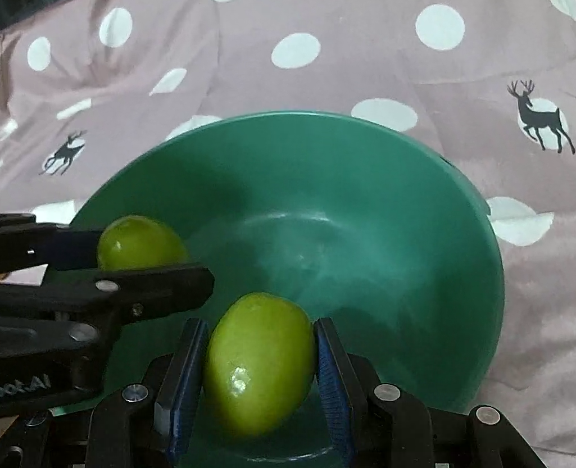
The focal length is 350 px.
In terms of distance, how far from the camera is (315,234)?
22.7 cm

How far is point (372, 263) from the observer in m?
0.21

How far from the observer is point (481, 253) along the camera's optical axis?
126 mm

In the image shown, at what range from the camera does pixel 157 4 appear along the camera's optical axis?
448 millimetres

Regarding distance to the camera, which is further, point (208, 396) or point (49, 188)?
point (49, 188)

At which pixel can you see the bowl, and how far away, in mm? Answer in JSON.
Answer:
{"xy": [458, 248], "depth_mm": 149}

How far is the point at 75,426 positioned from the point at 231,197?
0.18 m

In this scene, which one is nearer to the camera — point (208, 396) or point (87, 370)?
point (87, 370)

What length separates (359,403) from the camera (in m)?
0.08

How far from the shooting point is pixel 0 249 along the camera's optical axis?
10.6 cm

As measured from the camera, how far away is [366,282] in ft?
0.67

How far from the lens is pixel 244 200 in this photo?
0.23 metres

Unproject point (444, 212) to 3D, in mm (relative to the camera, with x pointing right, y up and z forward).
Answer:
(78, 11, 160)

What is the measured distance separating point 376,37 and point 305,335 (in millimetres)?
433

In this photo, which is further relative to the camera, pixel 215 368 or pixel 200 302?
pixel 200 302

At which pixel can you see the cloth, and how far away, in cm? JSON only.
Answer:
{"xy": [373, 40], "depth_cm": 40.3}

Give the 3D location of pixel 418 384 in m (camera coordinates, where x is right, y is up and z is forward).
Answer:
(0.064, -0.072, 0.148)

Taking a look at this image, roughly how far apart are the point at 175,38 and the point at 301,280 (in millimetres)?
468

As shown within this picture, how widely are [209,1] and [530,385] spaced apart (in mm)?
596
